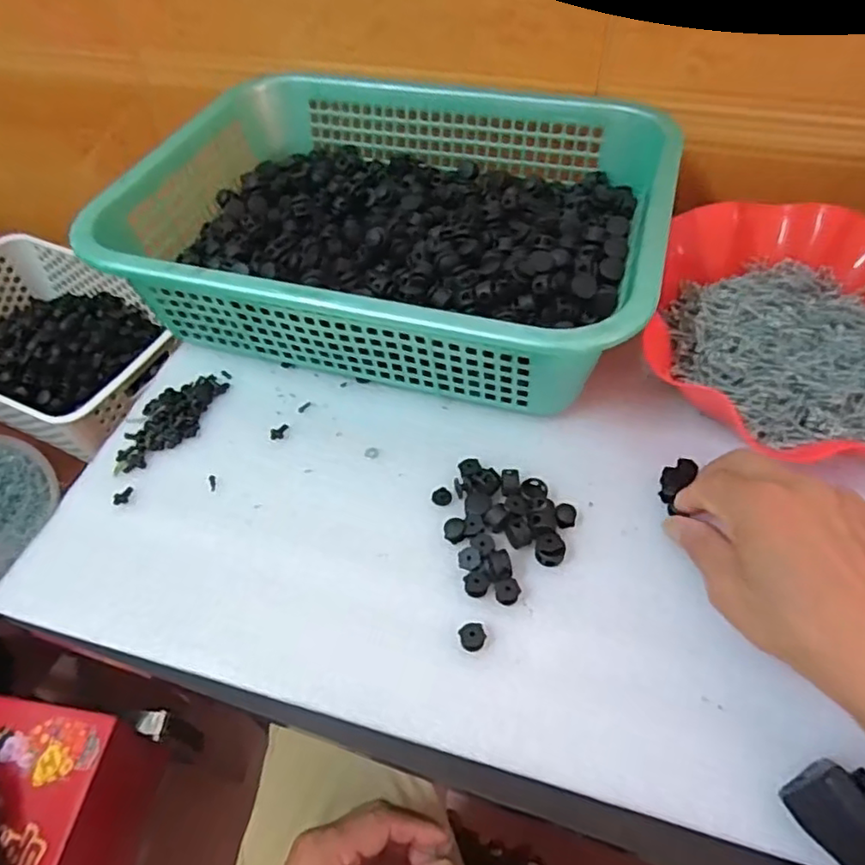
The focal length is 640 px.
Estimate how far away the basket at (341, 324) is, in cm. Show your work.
Edges: (78, 213), (654, 309)
Actual span ≈ 44.8 cm
Apparent span = √((654 - 78)² + (309 - 213)²) = 584 px
Depth = focal length × actual span / apparent span = 640 × 44.8 / 584 = 49.1 cm
